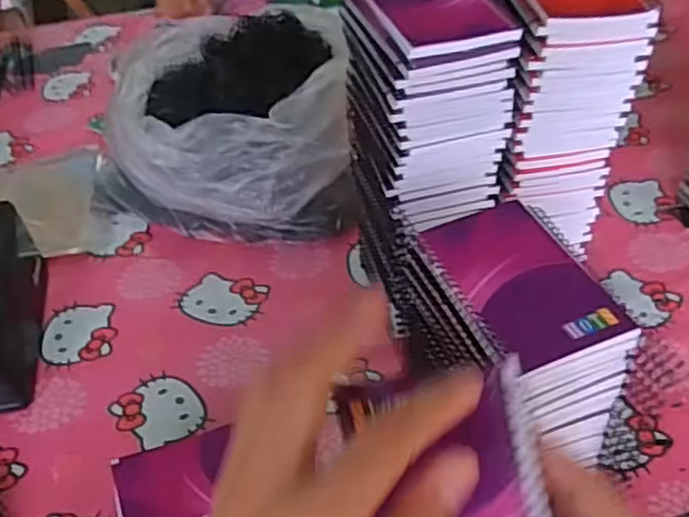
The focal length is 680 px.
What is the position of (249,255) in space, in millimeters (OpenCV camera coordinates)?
(-103, 5, 771)

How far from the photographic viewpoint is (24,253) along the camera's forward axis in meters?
0.722

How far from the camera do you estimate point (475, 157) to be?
0.548 m

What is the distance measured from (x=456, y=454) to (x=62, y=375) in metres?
0.536

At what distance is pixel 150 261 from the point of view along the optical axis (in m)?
0.775

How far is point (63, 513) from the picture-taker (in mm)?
542

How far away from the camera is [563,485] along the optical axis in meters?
0.250

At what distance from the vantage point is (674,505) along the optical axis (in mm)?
507

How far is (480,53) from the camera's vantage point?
1.594ft

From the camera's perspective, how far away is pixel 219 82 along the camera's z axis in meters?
0.786

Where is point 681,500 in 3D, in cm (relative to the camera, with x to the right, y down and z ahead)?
(27.4, 19.7, 50.9)

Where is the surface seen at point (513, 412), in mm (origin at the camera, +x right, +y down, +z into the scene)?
(65, 61, 251)

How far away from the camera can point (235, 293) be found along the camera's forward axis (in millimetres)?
731
